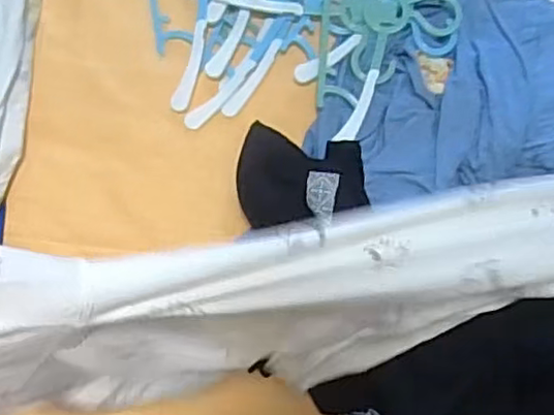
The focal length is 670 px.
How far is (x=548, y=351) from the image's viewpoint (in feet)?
2.41

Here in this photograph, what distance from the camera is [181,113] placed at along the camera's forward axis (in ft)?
2.62

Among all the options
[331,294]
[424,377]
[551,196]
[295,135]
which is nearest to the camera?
[331,294]

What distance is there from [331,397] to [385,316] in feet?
0.91

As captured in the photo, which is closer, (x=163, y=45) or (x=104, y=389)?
(x=104, y=389)

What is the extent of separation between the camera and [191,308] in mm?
367

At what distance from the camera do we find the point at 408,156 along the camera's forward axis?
0.79m

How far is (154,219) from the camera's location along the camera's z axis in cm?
78.7

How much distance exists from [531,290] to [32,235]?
54.6cm

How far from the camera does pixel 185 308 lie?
0.37m

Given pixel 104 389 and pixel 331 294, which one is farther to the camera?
pixel 104 389

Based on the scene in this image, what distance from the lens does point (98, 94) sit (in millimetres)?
799

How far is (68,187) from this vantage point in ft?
2.55

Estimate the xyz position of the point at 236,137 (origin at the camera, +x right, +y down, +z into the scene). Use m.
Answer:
(-0.049, -0.081, 0.795)

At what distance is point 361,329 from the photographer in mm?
512

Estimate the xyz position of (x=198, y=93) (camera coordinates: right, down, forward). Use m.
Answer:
(-0.094, -0.134, 0.804)

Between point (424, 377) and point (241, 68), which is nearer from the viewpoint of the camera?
point (424, 377)

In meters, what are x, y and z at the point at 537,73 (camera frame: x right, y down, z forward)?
(0.298, -0.151, 0.816)

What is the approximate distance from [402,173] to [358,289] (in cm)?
41.9

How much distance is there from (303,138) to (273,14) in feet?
0.51

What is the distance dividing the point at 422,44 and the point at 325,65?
0.12 metres

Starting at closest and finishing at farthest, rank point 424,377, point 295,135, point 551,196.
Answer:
1. point 551,196
2. point 424,377
3. point 295,135

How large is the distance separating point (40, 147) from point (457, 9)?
0.52 metres
